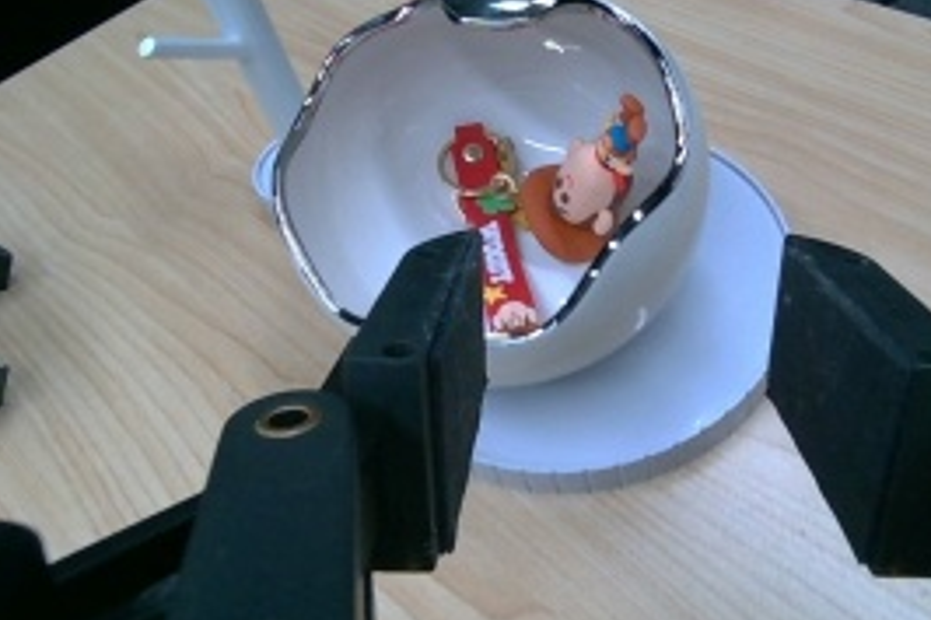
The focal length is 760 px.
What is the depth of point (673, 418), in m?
0.25
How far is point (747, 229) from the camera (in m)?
0.29
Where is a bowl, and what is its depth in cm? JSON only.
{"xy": [502, 117], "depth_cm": 30.2}
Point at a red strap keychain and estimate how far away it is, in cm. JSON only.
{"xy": [484, 187], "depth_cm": 29.4}
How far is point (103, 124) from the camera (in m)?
0.42
